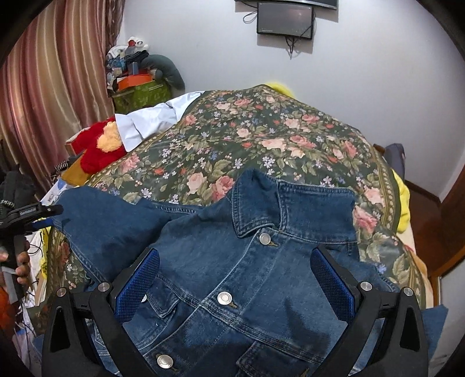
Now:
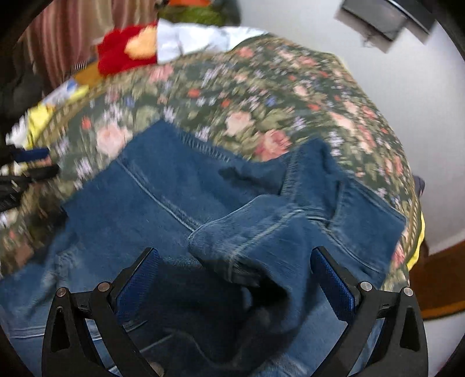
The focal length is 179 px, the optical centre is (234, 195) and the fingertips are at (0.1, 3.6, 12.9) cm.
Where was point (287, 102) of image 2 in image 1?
[226, 151]
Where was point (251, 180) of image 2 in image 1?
[211, 219]
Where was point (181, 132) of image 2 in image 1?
[158, 203]
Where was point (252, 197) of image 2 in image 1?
[215, 230]
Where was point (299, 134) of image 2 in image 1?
[240, 172]
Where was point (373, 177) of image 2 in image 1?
[312, 173]
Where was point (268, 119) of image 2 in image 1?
[215, 170]
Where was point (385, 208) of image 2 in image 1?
[324, 191]
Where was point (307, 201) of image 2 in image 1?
[251, 216]
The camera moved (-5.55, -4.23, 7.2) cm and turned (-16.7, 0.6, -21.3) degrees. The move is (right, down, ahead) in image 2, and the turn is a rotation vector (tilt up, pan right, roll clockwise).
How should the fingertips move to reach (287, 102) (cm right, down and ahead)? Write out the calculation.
Same point in image 1: (226, 151)
Lens distortion: too large to triangulate
Depth ≈ 26.5 cm
Right of the camera ≈ 9.0 cm
Down from the camera ≈ -15.9 cm
From the fingertips = (right, down, depth) - fingertips = (9.0, -15.9, 26.5) - (0.1, 3.6, 12.9) = (8.9, -19.5, 13.6) cm
If I closed now, would that point be between the fingertips? no
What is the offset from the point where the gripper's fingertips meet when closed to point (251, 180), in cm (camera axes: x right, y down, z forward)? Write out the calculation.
Same point in image 1: (211, 219)
Lens distortion: small
With the camera's turn undone = (211, 219) rotated by (16.7, -0.6, 21.3) degrees = (211, 157)
Disparity in x = 211 - 251 = -40 px
Pixels from centre = 211 - 234 = -23 px
Depth = (focal length * move right - pixels from centre * move ahead) / disparity = (179 * (-5.55) - (-23) * 7.2) / (-40) = (-993.45 - (-165.6)) / (-40) = -827.85 / (-40) = 20.7 cm
Right of the camera = (x - centre x) * depth / focal length = (251 - 234) * 20.7 / 179 = 2.0 cm
Down from the camera = (y - centre y) * depth / focal length = (180 - 195) * 20.7 / 179 = -1.7 cm
From the fingertips = (right, down, depth) - fingertips = (2.0, -1.7, 20.7) - (0.1, 3.6, 12.9) = (1.9, -5.3, 7.8) cm
If I closed now, would that point be between the fingertips? no
